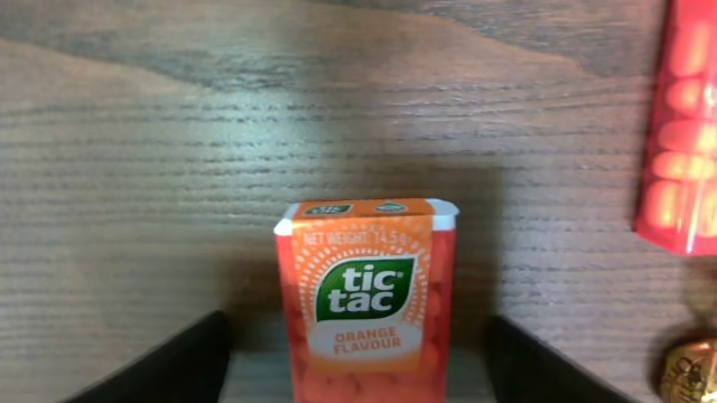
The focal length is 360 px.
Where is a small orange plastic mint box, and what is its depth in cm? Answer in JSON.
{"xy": [366, 247], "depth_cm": 7.6}
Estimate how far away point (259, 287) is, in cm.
9.4
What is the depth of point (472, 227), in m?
0.090
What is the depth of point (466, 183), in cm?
8.7
